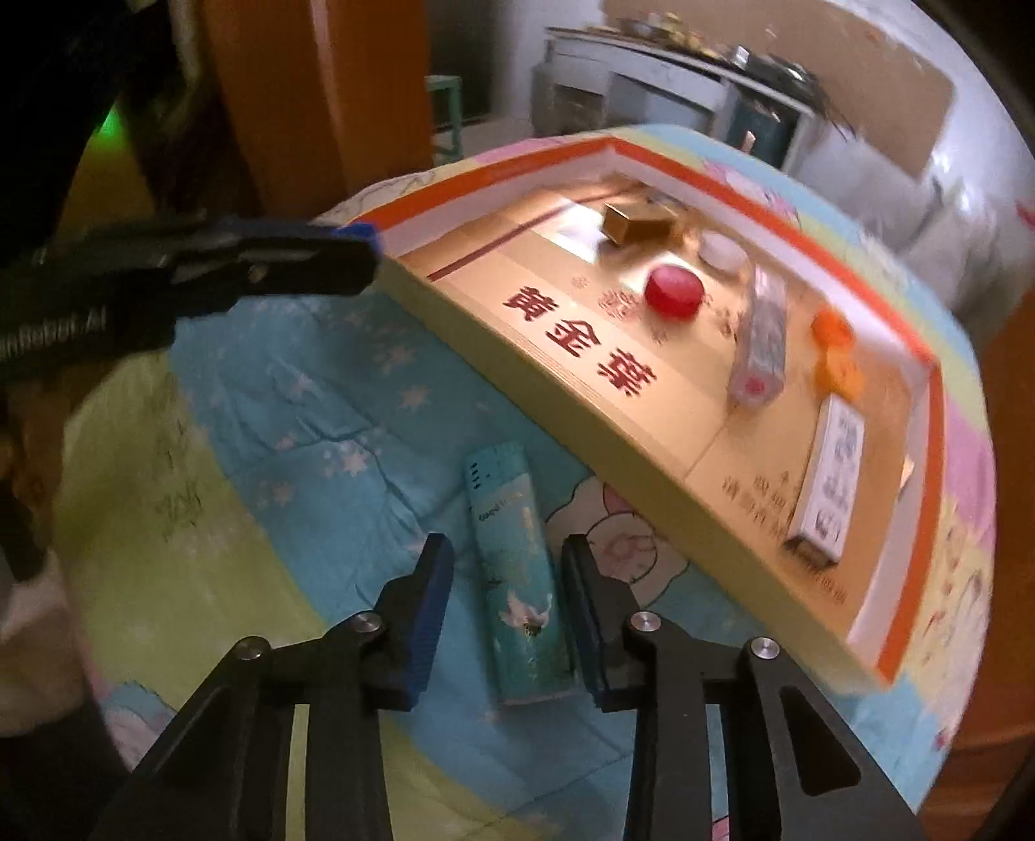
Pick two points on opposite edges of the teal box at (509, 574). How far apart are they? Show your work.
Actual span ≈ 2.1 cm
Endpoints: (482, 579), (553, 568)
Apparent span = sqrt((553 - 482)^2 + (579 - 568)^2) = 72 px
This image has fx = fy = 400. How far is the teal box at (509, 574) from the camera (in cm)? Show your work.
Depth = focal length * actual span / apparent span = 400 * 2.1 / 72 = 11.7 cm
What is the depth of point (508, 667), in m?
0.099
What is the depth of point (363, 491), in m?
0.136
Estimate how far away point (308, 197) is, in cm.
21.8
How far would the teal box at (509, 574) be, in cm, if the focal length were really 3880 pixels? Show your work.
Depth = focal length * actual span / apparent span = 3880 * 2.1 / 72 = 113.2 cm
